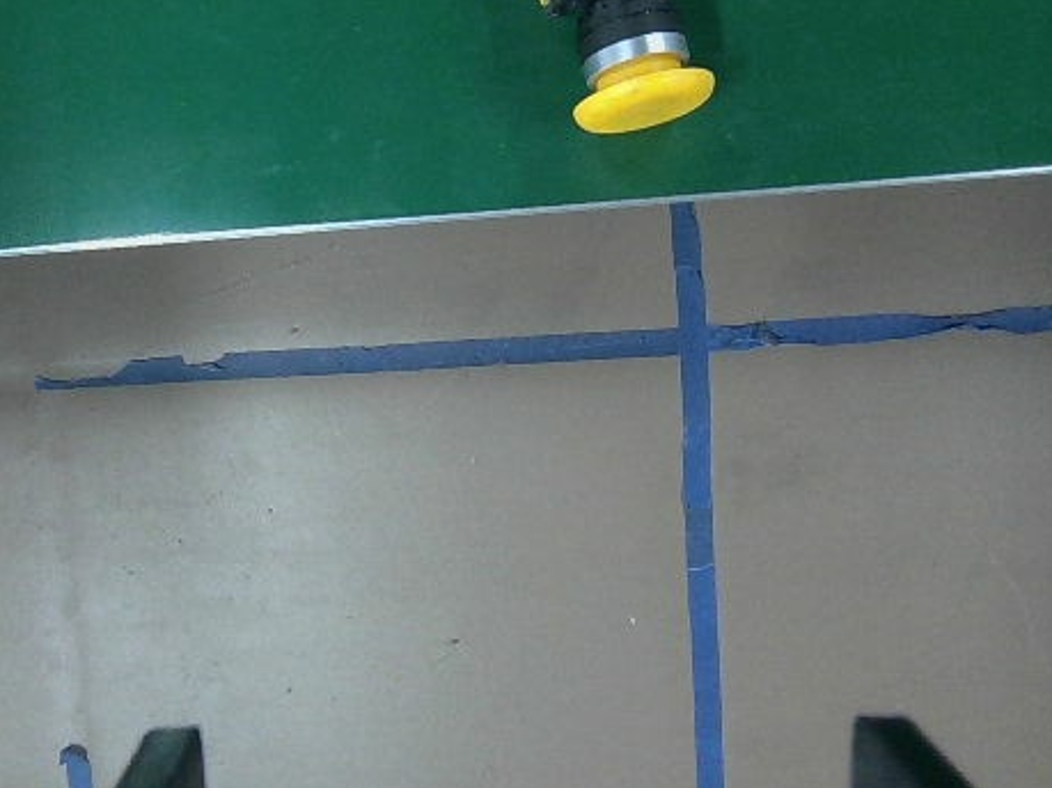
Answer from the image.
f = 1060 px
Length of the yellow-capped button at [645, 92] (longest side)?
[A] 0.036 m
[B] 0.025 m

A

